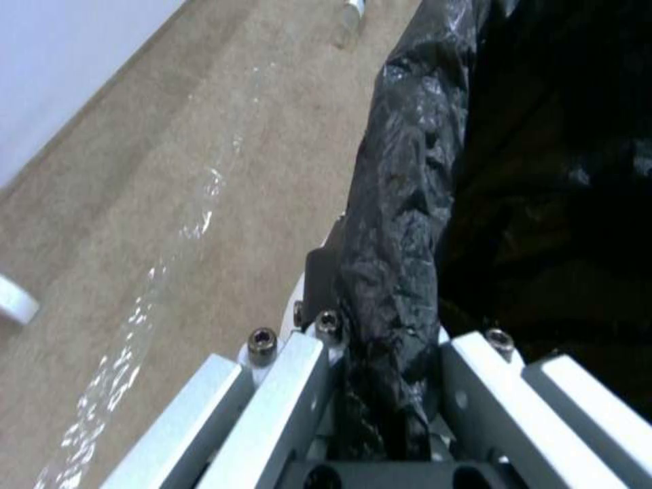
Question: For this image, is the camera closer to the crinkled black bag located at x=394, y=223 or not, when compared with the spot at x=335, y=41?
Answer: yes

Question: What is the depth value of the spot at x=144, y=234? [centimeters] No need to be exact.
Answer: about 52 centimeters

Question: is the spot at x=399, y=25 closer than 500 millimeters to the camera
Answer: no

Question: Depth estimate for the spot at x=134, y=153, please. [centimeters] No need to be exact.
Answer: about 58 centimeters

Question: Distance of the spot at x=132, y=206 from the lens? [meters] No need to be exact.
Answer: about 0.54 meters

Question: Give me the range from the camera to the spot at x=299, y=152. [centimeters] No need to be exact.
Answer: about 65 centimeters

